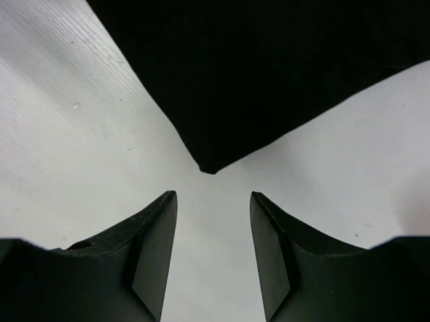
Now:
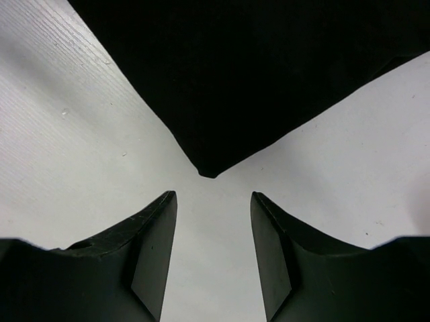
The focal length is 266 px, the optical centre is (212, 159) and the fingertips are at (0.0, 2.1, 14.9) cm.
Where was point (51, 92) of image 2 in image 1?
[65, 86]
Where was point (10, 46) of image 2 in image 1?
[30, 42]
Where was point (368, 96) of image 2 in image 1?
[361, 104]
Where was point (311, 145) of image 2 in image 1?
[306, 147]
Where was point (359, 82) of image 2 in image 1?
[353, 88]
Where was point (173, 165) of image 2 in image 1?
[175, 160]
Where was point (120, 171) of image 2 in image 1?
[125, 164]
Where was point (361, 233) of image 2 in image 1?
[351, 234]
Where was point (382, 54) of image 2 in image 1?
[374, 65]
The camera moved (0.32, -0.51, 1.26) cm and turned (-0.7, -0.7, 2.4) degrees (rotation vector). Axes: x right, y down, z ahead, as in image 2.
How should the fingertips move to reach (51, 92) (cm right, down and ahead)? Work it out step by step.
Same point in image 1: (65, 86)
Lens distortion: small
With the camera's turn undone = (65, 86) rotated by (0.7, 0.7, -2.4) degrees = (66, 89)
Shift in x = 66 - 51 = 15 px
Pixels from centre = 66 - 212 = -146 px
Depth = (focal length * move right - pixels from centre * move ahead) / shift = (266 * 0.32 - (-146) * 1.26) / 15 = (85.12 - (-183.96)) / 15 = 269.08 / 15 = 17.9 cm
Right of the camera: about -11.0 cm
Down from the camera: about -4.6 cm
From the fingertips = (right, down, depth) - fingertips = (-11.0, -4.6, 17.9) - (0.0, 2.1, 14.9) = (-11.0, -6.7, 3.0) cm
Between the fingers? no
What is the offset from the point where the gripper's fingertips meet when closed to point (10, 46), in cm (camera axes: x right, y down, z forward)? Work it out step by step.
Same point in image 1: (30, 42)
Lens distortion: small
With the camera's turn undone = (30, 42) rotated by (0.7, 0.7, -2.4) degrees = (29, 47)
Shift in x = 29 - 10 = 19 px
Pixels from centre = 29 - 212 = -183 px
Depth = (focal length * move right - pixels from centre * move ahead) / shift = (266 * 0.32 - (-183) * 1.26) / 19 = (85.12 - (-230.58)) / 19 = 315.7 / 19 = 16.6 cm
Right of the camera: about -12.8 cm
Down from the camera: about -7.2 cm
From the fingertips = (right, down, depth) - fingertips = (-12.8, -7.2, 16.6) - (0.0, 2.1, 14.9) = (-12.8, -9.3, 1.7) cm
Between the fingers? no
